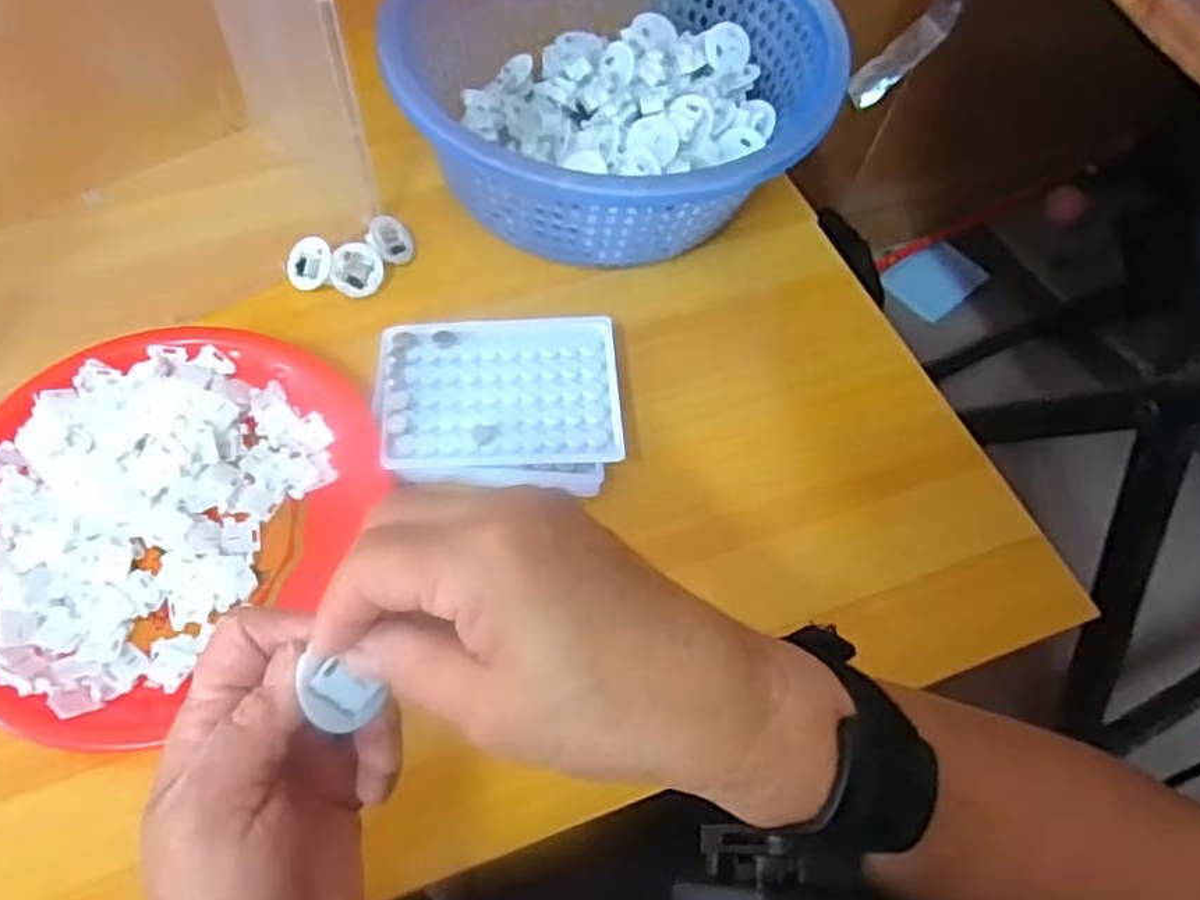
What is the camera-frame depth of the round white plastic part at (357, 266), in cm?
52.1
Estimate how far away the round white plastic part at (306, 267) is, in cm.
52.0
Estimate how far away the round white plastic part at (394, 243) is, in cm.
53.4
